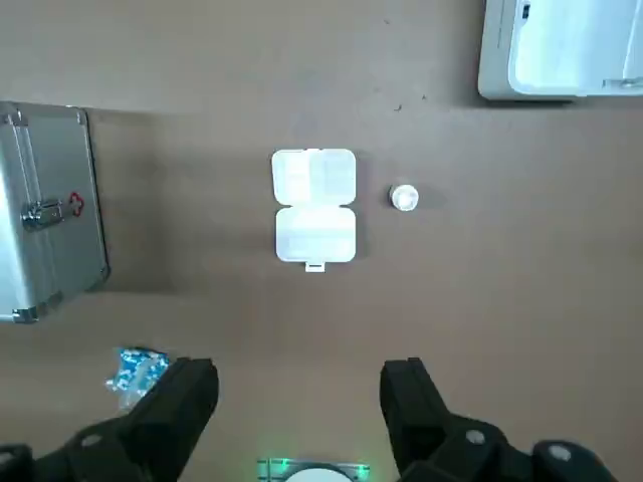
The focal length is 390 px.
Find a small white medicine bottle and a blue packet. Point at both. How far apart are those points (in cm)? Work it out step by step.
Small white medicine bottle: pixel (405, 199), depth ~ 48.4 cm
Blue packet: pixel (140, 371), depth ~ 60.8 cm
Gap in the image plane ~ 46.7 cm
Depth gap = 60.8 - 48.4 = 12.4 cm
Distance = sqrt(gap in the image plane**2 + depth gap**2) = sqrt(46.7**2 + 12.4**2) = 48.3 cm
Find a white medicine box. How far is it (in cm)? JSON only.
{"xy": [312, 207], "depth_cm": 53.3}
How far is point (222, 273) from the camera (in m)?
0.58
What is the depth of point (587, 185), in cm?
51.4
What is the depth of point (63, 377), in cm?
65.7
